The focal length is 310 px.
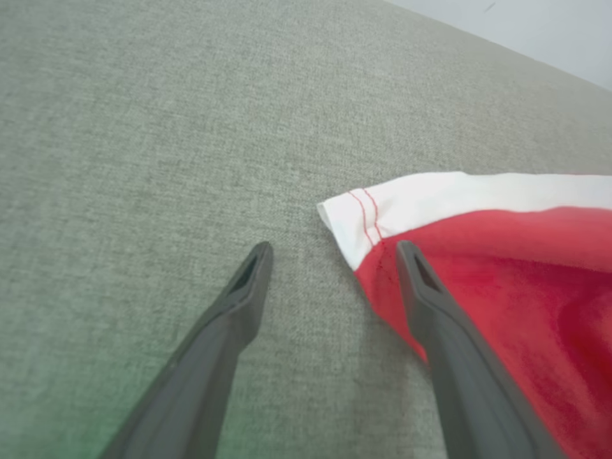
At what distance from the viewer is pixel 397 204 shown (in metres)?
0.124

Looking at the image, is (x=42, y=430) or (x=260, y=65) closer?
(x=42, y=430)

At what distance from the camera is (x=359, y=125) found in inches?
5.90

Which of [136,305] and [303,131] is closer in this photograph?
[136,305]

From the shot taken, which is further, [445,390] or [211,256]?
[211,256]

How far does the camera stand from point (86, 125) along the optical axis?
116 millimetres

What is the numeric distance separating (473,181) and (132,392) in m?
0.148

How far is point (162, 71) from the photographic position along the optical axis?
0.139 meters

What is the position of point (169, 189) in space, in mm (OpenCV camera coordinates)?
(-47, -14, 111)

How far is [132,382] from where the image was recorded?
82 millimetres

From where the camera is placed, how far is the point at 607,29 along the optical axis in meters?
0.431

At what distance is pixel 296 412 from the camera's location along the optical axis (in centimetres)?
8.7

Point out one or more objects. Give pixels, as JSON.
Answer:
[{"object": "garment", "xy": [560, 287]}]

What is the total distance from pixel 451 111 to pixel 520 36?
1.454 feet

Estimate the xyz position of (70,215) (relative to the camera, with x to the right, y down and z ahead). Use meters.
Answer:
(-0.072, -0.004, 0.099)

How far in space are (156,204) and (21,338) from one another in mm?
51

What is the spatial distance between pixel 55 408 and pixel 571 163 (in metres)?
0.273

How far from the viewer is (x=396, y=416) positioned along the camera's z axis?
0.091m
